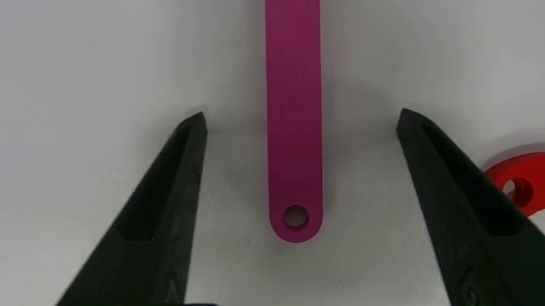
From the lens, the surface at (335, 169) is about 0.130 m away.
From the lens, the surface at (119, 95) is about 0.131 m away.
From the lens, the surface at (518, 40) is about 0.124 m away.
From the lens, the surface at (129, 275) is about 0.070 m away.
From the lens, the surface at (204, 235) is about 0.133 m away.
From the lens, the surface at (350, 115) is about 0.128 m away.
